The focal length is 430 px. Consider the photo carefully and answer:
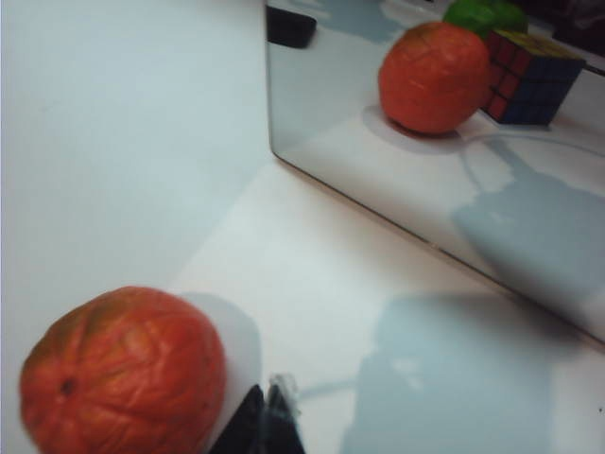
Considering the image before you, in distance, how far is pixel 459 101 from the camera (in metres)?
0.284

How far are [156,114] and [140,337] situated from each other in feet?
0.571

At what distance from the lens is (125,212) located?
0.250 m

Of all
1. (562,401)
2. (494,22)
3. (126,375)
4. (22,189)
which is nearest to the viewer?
(126,375)

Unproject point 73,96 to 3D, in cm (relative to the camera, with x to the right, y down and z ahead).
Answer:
(-16.0, -8.8, 29.4)

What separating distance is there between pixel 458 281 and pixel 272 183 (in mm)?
112

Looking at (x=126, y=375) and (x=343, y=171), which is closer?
(x=126, y=375)

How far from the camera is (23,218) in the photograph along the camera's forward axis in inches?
10.15

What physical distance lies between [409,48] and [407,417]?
21.9 cm

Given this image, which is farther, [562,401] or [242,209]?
[242,209]

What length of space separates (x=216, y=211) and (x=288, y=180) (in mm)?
45

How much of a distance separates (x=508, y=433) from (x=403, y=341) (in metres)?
0.054

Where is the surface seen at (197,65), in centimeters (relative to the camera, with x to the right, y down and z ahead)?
(-7.4, -10.7, 29.0)

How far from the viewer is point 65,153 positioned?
0.274 meters

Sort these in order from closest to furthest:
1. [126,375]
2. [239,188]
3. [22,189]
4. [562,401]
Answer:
[126,375], [562,401], [239,188], [22,189]

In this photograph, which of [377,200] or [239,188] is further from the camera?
[239,188]

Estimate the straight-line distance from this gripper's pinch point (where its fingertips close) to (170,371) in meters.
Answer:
0.063

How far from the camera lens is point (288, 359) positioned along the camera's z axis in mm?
203

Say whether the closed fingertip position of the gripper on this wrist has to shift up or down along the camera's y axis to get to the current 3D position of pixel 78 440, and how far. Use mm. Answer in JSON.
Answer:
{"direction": "down", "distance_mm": 31}

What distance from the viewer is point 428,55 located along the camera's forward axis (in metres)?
0.273

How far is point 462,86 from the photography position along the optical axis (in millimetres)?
277

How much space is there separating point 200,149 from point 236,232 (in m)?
0.062

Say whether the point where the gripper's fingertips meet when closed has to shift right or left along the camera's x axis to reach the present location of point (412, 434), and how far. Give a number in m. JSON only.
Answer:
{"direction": "right", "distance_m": 0.053}

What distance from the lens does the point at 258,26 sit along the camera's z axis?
0.976ft

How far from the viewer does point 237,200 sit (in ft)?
0.797

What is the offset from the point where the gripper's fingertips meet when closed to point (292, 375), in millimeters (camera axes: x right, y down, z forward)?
(2, 33, 104)

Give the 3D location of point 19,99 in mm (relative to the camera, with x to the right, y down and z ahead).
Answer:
(-201, -88, 300)
